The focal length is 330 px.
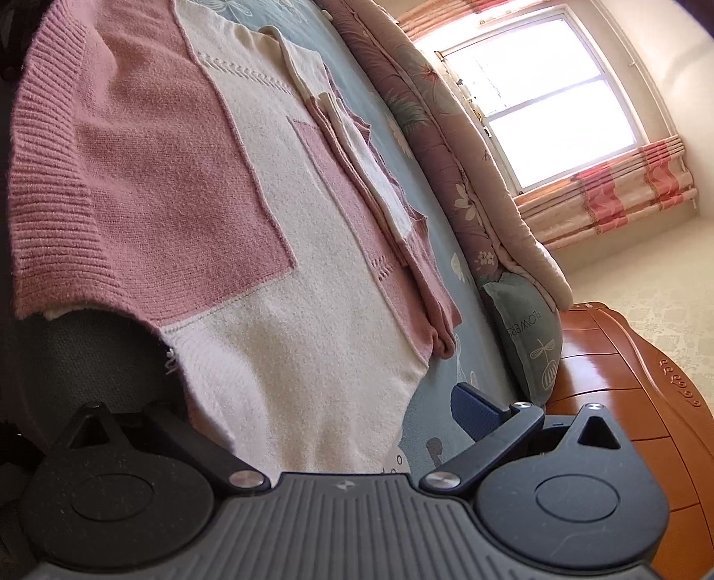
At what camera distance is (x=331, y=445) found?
18.0 cm

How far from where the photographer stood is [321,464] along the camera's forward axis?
16.8 centimetres

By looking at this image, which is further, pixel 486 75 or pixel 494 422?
pixel 486 75

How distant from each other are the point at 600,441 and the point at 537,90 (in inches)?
115.48

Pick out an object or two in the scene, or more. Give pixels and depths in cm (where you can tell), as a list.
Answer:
- rolled floral quilt (446, 146): 91.6 cm
- grey-green pillow (526, 334): 84.0 cm
- wooden headboard (624, 379): 79.9 cm
- bright window (536, 89)

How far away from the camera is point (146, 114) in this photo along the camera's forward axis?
0.466 ft

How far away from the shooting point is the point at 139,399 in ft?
0.34

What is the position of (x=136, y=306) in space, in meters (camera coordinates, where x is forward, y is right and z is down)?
(0.110, -0.080, 0.000)

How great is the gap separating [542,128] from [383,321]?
269.2cm

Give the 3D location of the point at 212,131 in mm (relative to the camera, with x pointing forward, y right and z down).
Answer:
(179, -85, -112)

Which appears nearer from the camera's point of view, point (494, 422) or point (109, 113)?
point (494, 422)

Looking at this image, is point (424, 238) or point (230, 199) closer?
point (230, 199)

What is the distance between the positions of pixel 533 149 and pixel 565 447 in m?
2.79

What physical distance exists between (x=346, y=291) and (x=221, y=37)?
27.8 cm

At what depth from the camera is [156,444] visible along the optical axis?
0.241 ft

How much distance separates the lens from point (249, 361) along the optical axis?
15.3 centimetres

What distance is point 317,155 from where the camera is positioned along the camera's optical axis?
11.69 inches

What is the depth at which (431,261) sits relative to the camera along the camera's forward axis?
504mm
